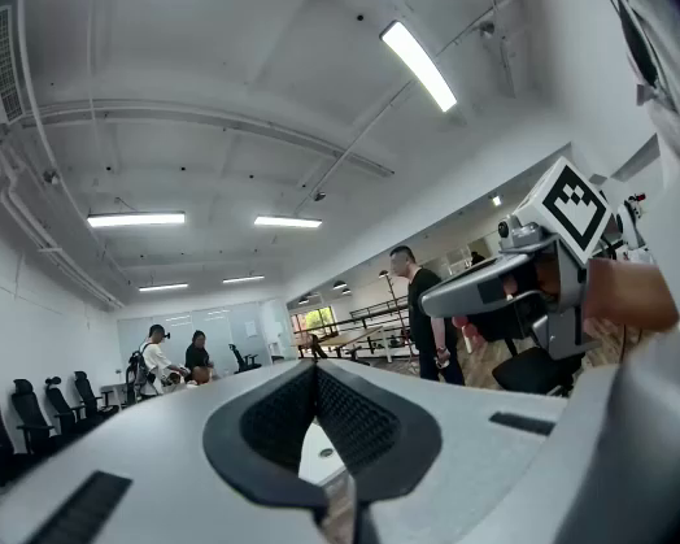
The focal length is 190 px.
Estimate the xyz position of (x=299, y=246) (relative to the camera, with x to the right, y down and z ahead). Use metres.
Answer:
(-1.248, -0.802, 5.866)

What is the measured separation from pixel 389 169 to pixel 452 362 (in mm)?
3276

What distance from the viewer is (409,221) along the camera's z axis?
344.6 cm

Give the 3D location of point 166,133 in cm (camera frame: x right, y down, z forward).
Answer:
(-190.0, -158.2, 139.4)

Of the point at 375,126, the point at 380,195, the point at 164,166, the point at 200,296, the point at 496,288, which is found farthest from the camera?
the point at 200,296

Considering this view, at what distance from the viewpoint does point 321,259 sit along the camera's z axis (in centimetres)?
524.0

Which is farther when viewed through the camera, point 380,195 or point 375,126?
point 380,195

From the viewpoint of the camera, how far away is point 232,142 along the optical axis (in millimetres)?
1972

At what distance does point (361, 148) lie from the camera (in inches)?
106.17

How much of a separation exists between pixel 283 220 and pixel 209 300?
12.990 ft

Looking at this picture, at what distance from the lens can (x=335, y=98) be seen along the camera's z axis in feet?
5.742

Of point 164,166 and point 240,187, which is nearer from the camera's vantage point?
point 164,166

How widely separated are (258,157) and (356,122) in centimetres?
143.1

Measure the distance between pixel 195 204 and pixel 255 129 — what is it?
1.856 metres

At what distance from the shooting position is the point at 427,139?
287.7cm

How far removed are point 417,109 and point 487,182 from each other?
1460 millimetres

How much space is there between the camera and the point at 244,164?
94.47 inches

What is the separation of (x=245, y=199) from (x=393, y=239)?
9.424 ft

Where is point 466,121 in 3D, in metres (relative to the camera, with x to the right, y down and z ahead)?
(2.063, -2.325, 2.379)

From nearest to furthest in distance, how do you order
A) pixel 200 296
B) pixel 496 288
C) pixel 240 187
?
pixel 496 288
pixel 240 187
pixel 200 296

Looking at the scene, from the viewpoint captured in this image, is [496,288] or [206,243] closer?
[496,288]

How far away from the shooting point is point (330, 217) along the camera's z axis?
15.459ft

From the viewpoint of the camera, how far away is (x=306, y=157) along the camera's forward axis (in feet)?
8.972
